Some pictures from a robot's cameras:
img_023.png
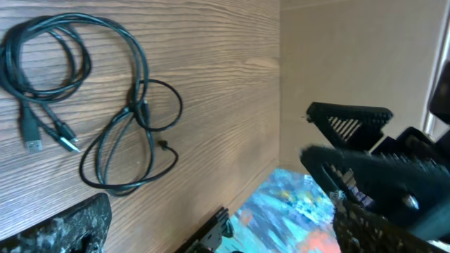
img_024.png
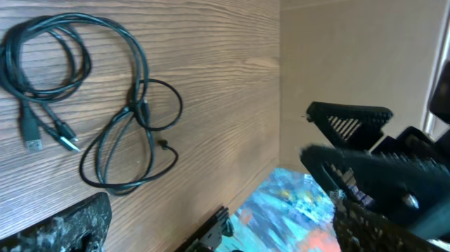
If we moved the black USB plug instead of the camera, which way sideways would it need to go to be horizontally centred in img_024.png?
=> right
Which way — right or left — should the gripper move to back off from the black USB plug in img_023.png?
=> right
